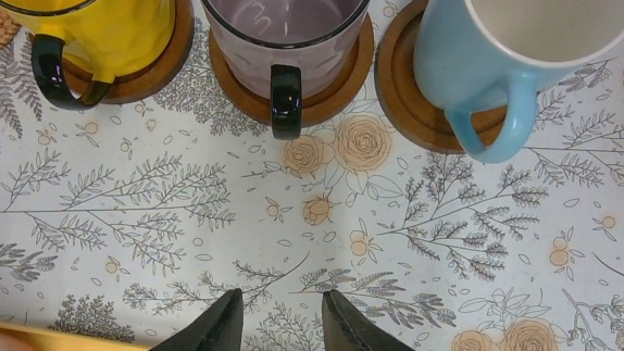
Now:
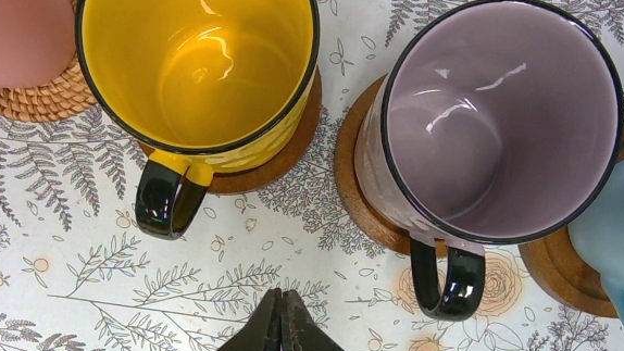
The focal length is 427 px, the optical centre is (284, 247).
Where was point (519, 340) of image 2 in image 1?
[397, 187]
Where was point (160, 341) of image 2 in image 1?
[89, 237]
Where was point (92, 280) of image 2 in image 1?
[24, 194]
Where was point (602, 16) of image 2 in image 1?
out of view
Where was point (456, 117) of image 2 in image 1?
[300, 2]
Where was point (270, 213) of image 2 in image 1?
[166, 112]
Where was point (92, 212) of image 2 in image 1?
[17, 135]
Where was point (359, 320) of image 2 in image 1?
[255, 190]
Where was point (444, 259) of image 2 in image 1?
[319, 126]
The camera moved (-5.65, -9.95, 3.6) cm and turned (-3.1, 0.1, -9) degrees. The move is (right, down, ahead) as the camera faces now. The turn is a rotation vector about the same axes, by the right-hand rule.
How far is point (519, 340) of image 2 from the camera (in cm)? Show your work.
Match in image 1: (397, 187)
Lens distortion: small
Corrected for the turn = (397, 187) rotated by (3.1, -0.1, 9) degrees = (407, 182)
Shift in y = 182 − 340 = -158 px
Pixels from centre = 182 − 247 = -65 px
Depth = (focal length × move down − pixels from centre × move ahead) / shift = (427 × (-9.95) − (-65) × 3.6) / (-158) = (-4248.65 − (-234)) / (-158) = -4014.65 / (-158) = 25.4 cm
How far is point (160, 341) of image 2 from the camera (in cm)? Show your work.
Match in image 1: (89, 237)
Lens distortion: small
Corrected for the turn = (89, 237) rotated by (3.1, -0.1, 9) degrees = (93, 183)
Shift in y = 183 − 341 = -158 px
Pixels from centre = 183 − 247 = -64 px
Depth = (focal length × move down − pixels from centre × move ahead) / shift = (427 × (-9.95) − (-64) × 3.6) / (-158) = (-4248.65 − (-230.4)) / (-158) = -4018.25 / (-158) = 25.4 cm
